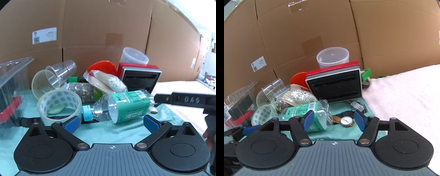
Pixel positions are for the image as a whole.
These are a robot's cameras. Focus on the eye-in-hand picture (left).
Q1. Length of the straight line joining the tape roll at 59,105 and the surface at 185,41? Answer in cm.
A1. 75.8 cm

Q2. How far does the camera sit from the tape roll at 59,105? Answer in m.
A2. 0.219 m

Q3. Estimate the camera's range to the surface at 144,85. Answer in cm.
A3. 31.0 cm

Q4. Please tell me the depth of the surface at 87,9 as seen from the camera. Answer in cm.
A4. 22.5 cm

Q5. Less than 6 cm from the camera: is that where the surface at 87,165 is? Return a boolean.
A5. True

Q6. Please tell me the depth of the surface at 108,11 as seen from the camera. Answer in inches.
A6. 10.0 in

